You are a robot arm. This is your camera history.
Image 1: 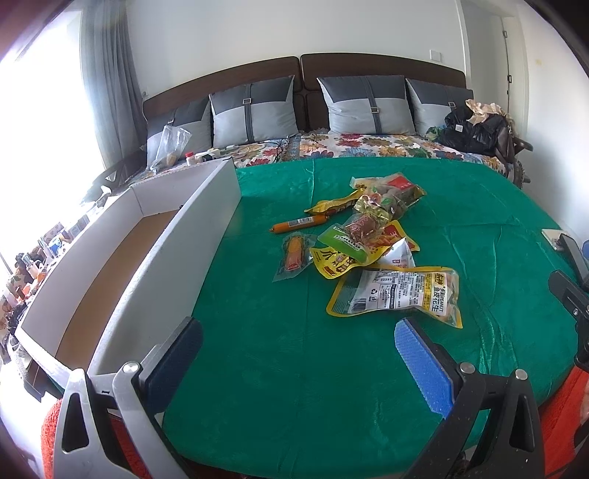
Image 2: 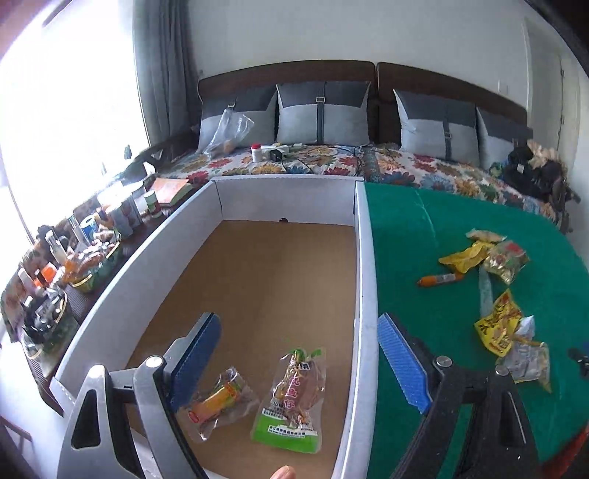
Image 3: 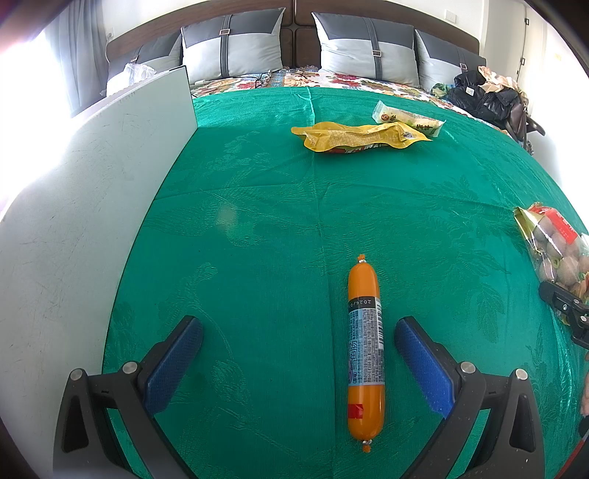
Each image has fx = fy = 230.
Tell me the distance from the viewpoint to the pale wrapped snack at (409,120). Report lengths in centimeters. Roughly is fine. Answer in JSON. {"estimate_cm": 24}
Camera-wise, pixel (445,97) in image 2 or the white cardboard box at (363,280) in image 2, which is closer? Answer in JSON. {"estimate": "white cardboard box at (363,280) in image 2"}
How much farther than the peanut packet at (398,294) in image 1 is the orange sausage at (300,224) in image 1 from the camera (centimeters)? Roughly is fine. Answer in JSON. {"estimate_cm": 15}
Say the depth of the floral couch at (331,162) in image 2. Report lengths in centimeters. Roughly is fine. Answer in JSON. {"estimate_cm": 95}
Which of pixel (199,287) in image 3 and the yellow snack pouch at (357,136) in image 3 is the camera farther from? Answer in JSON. {"estimate": "yellow snack pouch at (357,136) in image 3"}
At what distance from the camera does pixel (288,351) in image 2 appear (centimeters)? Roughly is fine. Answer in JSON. {"estimate_cm": 25}
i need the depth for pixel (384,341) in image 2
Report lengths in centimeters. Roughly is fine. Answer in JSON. {"estimate_cm": 10}
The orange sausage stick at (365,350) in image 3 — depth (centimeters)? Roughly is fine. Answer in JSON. {"estimate_cm": 9}
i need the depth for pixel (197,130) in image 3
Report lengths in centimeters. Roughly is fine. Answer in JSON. {"estimate_cm": 26}
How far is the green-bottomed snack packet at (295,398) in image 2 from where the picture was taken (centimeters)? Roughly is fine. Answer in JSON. {"estimate_cm": 20}
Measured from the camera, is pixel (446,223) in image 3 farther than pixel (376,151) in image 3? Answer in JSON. {"estimate": false}
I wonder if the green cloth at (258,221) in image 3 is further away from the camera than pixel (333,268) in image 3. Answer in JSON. {"estimate": true}
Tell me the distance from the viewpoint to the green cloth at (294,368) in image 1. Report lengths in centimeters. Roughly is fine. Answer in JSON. {"estimate_cm": 20}
